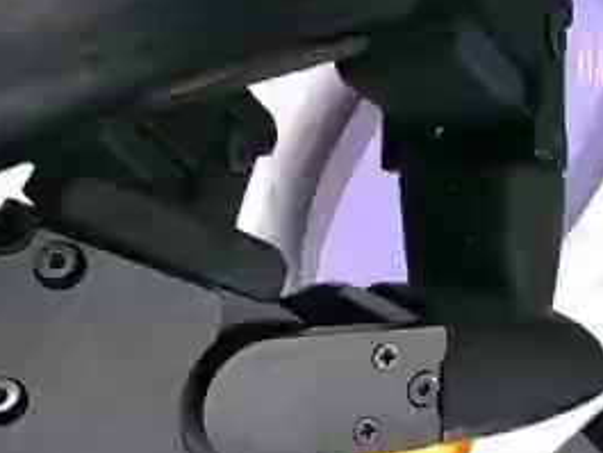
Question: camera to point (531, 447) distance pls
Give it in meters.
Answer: Roughly 0.715 m from the viewpoint.

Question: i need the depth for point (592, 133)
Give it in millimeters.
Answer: About 411 mm.

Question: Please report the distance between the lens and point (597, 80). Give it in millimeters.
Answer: Point (597, 80) sits about 391 mm away.

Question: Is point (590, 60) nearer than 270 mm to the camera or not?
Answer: no

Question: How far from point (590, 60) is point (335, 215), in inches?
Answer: I'd say 5.6 in.

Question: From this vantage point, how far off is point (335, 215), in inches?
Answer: That's 12.8 in.

